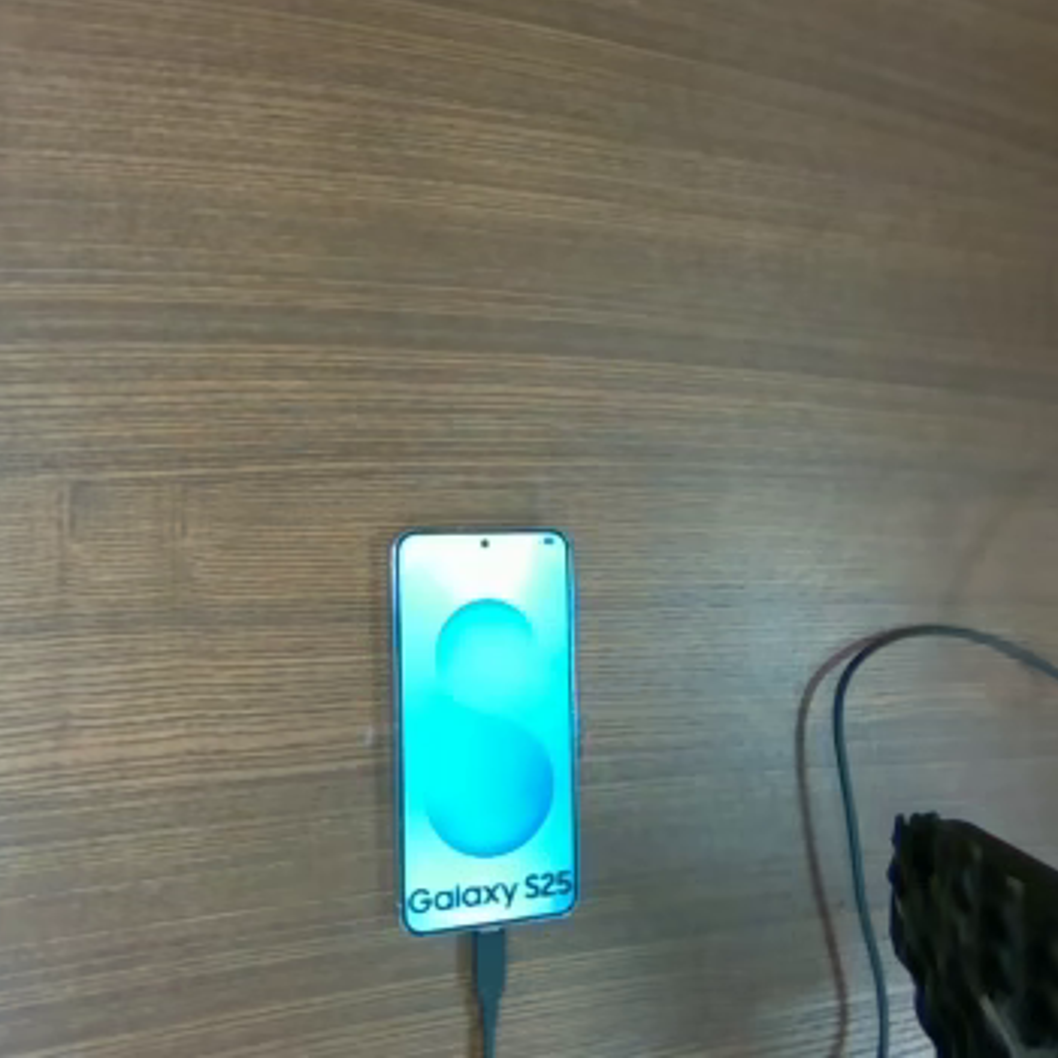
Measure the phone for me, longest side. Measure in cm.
approx. 14.3 centimetres

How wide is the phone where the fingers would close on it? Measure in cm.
approx. 6.9 centimetres

